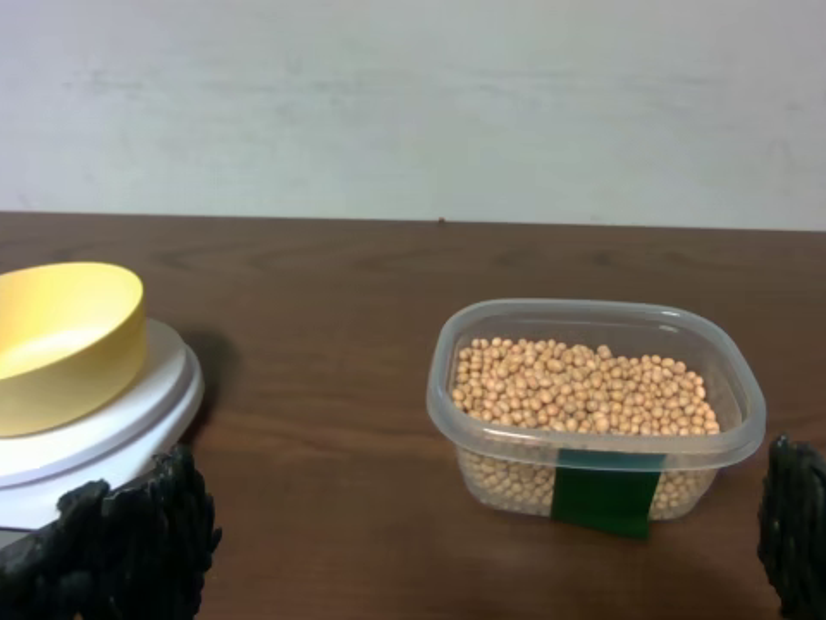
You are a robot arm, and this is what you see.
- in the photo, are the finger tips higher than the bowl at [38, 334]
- No.
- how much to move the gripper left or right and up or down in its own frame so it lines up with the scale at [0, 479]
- 0.236 m to the left, 0.121 m down.
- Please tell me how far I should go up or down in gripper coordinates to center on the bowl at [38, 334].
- 0.084 m down.
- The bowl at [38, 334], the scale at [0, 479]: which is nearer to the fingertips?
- The scale.
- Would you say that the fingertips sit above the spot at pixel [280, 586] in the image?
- Yes.
